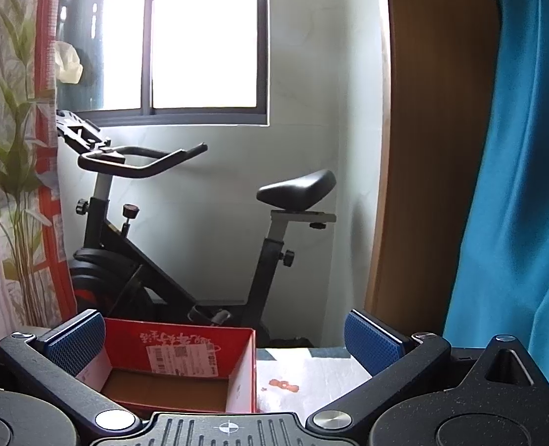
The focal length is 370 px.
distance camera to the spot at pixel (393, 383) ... 7.7 cm.
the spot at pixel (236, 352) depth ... 64.0 cm.
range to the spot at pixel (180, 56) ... 139.5 cm.
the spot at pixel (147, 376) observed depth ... 63.7 cm.
